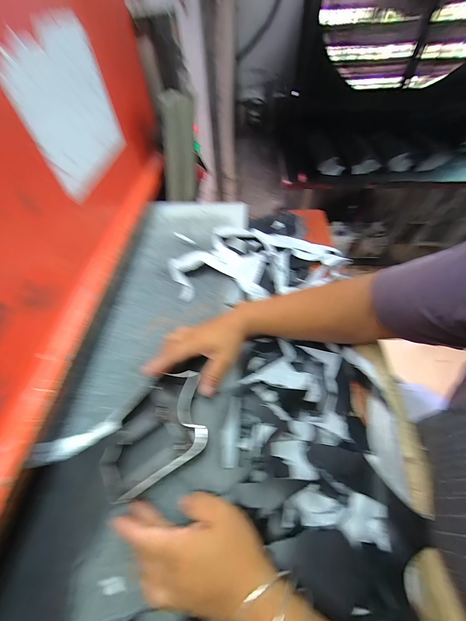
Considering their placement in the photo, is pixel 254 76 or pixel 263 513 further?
pixel 254 76

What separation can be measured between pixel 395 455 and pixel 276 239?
464mm

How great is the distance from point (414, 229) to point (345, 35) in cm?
126.3

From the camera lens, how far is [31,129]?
293mm

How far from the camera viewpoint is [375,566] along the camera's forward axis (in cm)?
25.6

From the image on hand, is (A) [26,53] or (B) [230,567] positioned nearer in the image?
(B) [230,567]

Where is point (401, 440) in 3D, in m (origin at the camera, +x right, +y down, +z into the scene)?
(0.208, 0.161, 0.297)

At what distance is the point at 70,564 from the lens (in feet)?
0.82

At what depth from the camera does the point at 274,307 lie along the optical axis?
364mm

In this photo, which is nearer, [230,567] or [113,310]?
[230,567]

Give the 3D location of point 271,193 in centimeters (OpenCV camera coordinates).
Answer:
(31.7, -97.1, 200.6)

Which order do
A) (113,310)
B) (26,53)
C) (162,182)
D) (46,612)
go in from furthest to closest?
1. (162,182)
2. (113,310)
3. (26,53)
4. (46,612)

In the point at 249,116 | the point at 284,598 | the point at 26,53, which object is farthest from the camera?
the point at 249,116

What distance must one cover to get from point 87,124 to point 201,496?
0.56 metres

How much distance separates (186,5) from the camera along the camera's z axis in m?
0.98

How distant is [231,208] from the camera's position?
63.8 centimetres

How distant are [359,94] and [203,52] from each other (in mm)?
1064

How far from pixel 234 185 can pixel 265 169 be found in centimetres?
27.1

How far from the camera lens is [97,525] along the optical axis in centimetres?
27.7

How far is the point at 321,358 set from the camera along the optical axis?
0.39 metres

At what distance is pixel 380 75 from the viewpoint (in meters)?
1.25

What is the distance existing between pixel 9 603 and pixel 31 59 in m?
0.57

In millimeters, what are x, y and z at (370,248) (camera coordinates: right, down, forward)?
(1088, -485, 1905)
